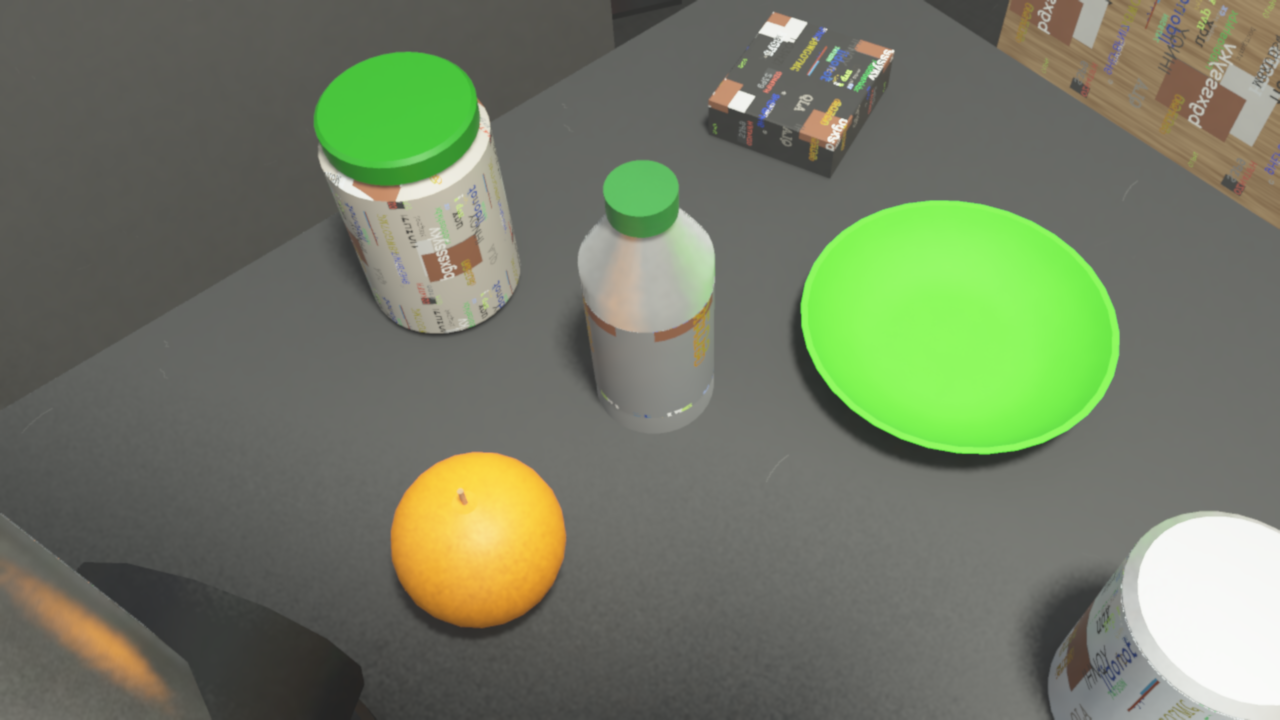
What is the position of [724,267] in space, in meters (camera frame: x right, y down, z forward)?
(0.045, -0.050, 0.608)

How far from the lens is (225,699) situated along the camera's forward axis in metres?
0.346

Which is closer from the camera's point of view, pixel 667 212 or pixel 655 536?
pixel 667 212

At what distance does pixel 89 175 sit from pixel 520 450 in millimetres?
480

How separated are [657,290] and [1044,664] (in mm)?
229

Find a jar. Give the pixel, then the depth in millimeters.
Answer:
[419,189], 501 millimeters

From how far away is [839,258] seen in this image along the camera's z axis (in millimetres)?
578

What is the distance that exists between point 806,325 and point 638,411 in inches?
3.62

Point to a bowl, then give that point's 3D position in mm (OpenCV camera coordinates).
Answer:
(960, 327), at (163, -17, 573)

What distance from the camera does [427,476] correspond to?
47.5cm

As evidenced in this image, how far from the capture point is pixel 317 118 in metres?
0.505

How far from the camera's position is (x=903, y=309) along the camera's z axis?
581mm

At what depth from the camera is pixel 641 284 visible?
1.522ft

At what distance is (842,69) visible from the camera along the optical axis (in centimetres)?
64.7

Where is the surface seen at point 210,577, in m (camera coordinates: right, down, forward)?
(-0.199, 0.101, 0.522)

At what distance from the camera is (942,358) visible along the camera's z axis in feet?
1.849

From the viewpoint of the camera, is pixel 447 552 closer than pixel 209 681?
No

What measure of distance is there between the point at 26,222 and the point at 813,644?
0.658 m

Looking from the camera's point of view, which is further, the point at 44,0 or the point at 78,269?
the point at 78,269
